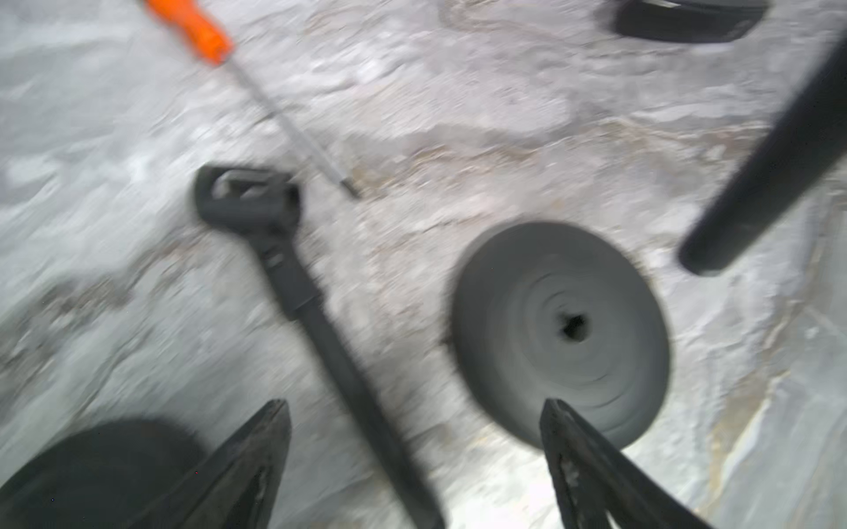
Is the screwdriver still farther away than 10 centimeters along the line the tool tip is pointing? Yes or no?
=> yes
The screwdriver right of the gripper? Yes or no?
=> no
